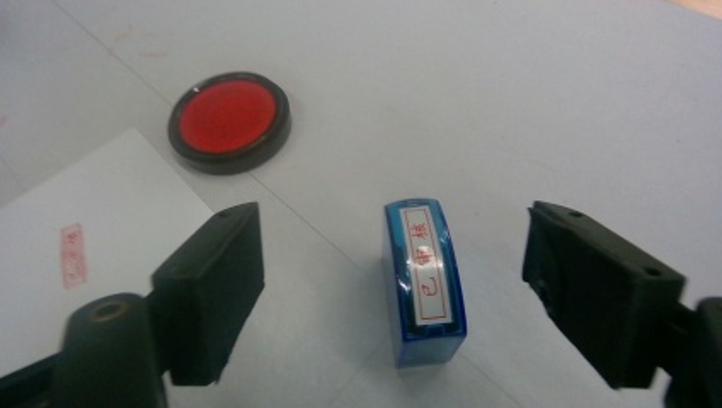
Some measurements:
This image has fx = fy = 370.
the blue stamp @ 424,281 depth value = 11.0cm
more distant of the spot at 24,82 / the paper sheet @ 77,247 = the spot at 24,82
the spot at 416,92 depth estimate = 22.9cm
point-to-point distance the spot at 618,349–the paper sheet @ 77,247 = 22.4cm
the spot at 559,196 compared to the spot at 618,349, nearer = the spot at 618,349
